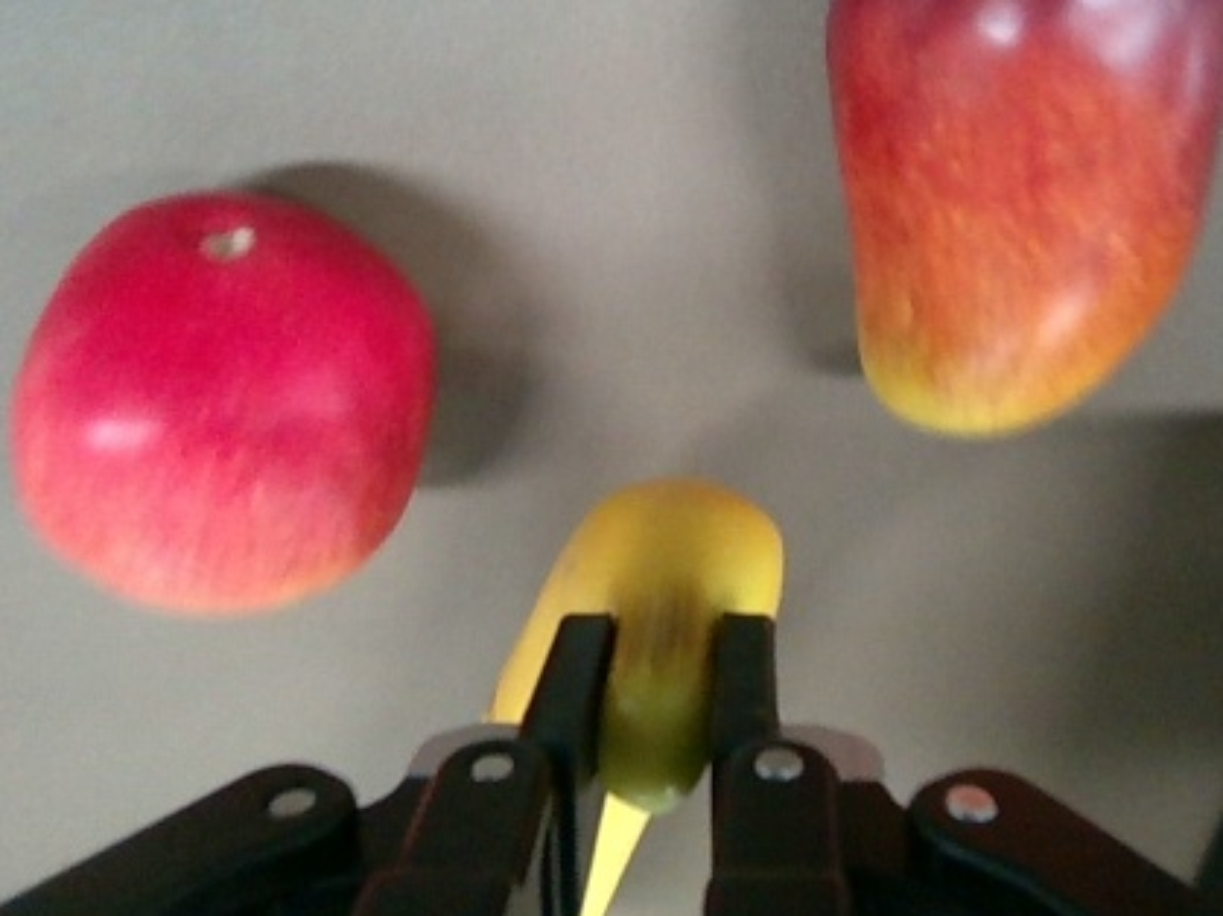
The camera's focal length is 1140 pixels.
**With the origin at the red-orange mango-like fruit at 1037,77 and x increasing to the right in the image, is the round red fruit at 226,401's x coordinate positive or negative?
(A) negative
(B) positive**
(A)

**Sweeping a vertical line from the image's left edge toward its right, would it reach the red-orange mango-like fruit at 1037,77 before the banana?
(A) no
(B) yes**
(A)

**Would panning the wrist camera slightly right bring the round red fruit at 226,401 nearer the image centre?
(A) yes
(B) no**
(B)

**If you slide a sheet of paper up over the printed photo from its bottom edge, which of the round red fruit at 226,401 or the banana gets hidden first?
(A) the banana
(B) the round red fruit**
(A)

